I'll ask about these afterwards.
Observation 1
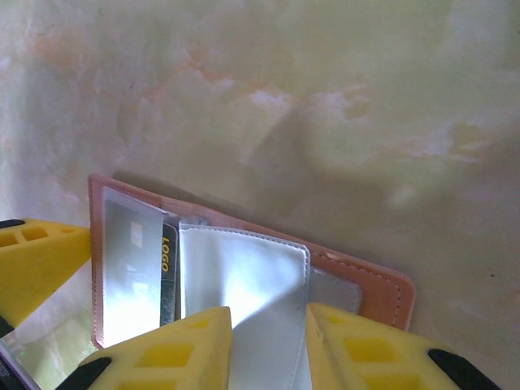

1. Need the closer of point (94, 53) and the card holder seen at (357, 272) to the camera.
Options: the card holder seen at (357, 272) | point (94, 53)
the card holder seen at (357, 272)
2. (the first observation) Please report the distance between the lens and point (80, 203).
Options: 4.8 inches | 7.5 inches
7.5 inches
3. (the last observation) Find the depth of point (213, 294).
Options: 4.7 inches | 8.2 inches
4.7 inches
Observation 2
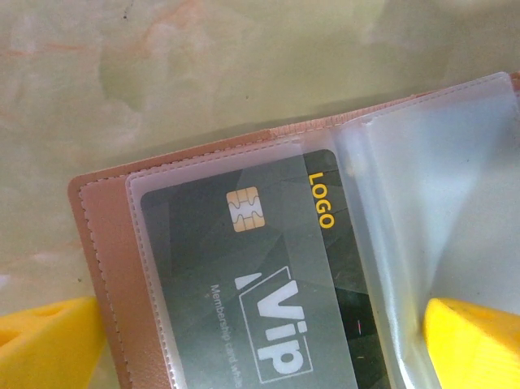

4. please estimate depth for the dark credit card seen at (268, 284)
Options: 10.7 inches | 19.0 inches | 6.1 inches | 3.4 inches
3.4 inches
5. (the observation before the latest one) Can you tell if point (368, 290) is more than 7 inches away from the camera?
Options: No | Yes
No
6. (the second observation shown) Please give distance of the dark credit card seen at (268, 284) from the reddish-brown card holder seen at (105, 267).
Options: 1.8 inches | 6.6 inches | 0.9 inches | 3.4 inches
1.8 inches
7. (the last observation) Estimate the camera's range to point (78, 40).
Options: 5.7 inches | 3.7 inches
3.7 inches
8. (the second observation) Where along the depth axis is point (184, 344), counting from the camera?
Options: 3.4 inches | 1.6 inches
3.4 inches
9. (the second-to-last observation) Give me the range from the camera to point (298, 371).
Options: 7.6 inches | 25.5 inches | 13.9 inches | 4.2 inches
4.2 inches
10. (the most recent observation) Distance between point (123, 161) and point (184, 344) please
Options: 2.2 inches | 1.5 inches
2.2 inches
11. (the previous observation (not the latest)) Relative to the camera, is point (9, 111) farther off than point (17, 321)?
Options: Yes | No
Yes
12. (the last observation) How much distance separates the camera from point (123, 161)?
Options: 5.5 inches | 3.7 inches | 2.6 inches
3.7 inches
